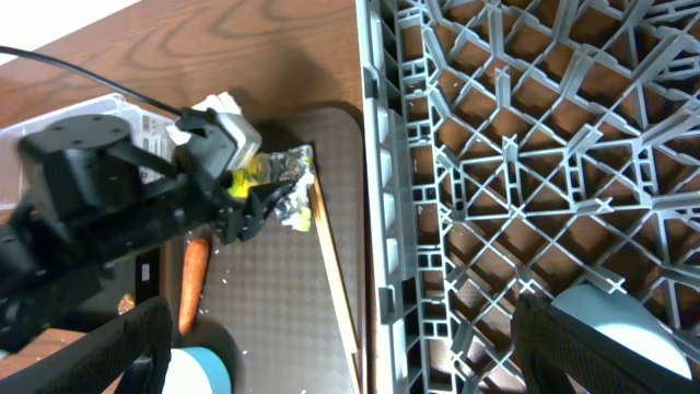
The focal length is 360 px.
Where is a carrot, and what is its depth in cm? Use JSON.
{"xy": [198, 250], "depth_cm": 47.7}
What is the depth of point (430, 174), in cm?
37.1
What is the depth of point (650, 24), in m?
0.293
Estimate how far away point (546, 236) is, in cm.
31.5
